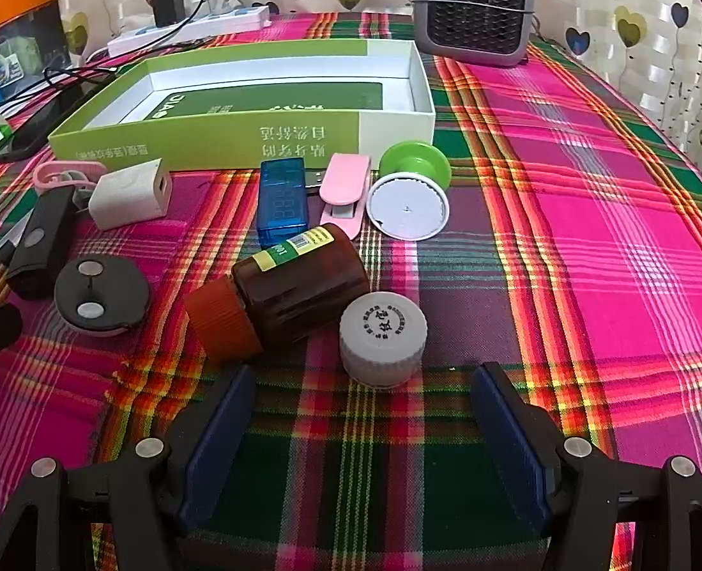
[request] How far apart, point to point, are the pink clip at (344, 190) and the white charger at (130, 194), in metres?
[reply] 0.106 meters.
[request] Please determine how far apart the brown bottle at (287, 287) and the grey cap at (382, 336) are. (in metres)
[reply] 0.032 meters.
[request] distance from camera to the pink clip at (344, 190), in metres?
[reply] 0.154 meters.
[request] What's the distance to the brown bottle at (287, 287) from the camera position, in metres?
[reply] 0.116 meters.
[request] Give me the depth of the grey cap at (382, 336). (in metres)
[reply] 0.115 meters.
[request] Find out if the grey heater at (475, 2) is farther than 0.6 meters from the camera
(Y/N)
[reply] N.
